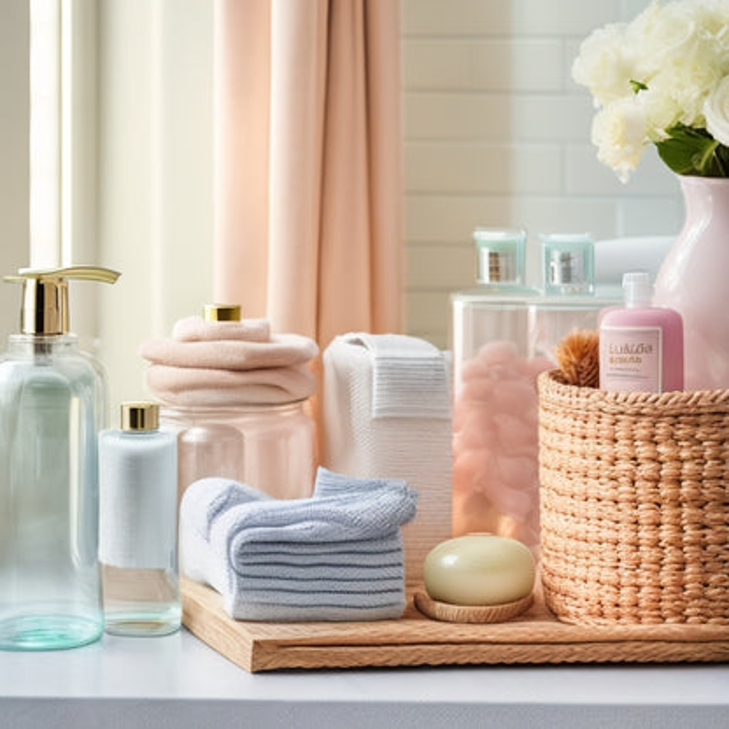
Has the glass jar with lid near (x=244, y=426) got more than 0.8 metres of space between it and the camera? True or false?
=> True
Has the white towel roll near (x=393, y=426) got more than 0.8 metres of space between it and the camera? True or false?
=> True
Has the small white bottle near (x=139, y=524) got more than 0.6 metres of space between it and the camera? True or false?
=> True
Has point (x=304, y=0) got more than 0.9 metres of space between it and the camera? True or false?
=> True
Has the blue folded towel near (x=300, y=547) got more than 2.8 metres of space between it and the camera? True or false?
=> False
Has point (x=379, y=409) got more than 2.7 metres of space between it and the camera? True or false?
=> False
